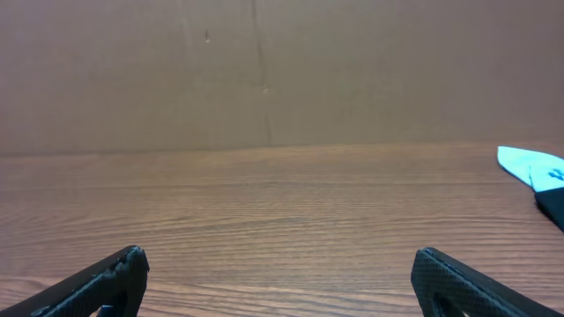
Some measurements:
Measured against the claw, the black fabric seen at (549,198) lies right.
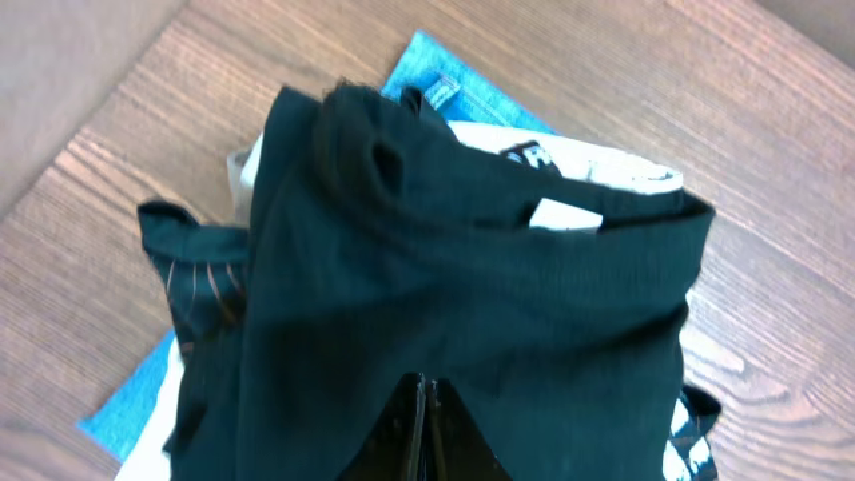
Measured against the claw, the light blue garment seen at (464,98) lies right.
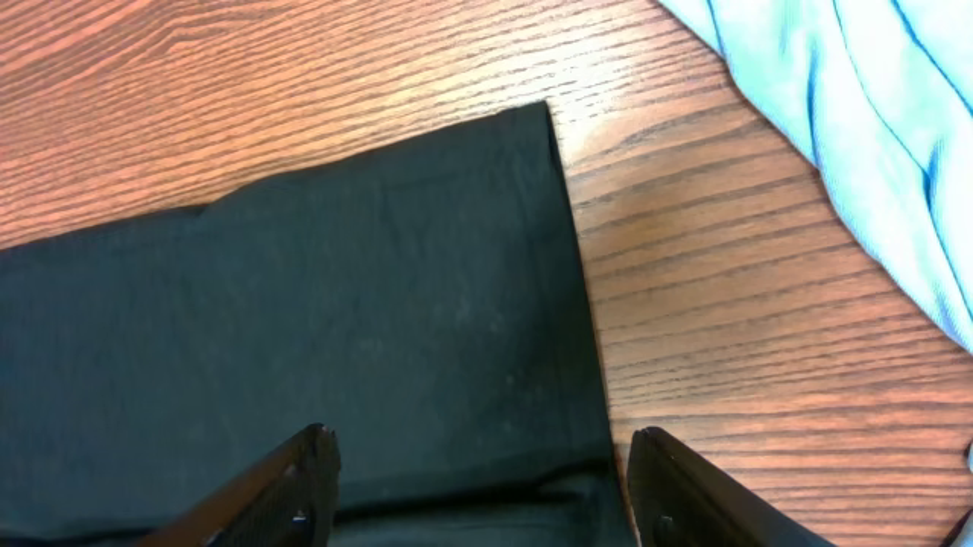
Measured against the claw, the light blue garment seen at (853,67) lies right.
